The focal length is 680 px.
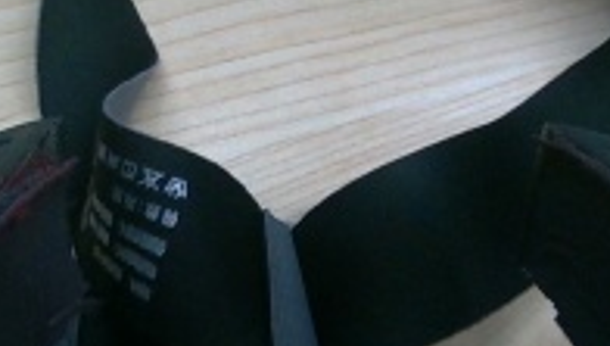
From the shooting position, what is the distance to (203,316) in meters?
0.111

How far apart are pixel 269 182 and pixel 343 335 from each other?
0.036m

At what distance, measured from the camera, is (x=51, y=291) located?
0.083 m

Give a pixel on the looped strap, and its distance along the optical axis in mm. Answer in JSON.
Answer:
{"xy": [449, 222], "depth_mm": 110}

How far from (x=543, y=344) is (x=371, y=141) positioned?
2.00 inches

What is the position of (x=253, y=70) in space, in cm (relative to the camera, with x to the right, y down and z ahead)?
(-1.2, -2.4, 15.4)

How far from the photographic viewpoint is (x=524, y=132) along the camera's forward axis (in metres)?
0.132

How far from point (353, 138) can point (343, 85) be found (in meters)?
0.015

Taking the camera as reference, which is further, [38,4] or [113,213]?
[38,4]

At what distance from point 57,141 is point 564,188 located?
68 millimetres

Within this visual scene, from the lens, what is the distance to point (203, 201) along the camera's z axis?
96 mm

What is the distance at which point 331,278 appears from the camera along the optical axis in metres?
0.104

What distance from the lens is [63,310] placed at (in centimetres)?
8.7

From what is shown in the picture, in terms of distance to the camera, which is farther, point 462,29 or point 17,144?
point 462,29

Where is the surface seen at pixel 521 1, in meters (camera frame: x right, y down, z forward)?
(0.054, -0.044, 0.175)

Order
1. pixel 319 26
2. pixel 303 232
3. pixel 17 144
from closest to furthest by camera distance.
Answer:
pixel 17 144
pixel 303 232
pixel 319 26

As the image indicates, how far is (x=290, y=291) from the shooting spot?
102mm

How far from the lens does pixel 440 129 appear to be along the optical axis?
0.150m
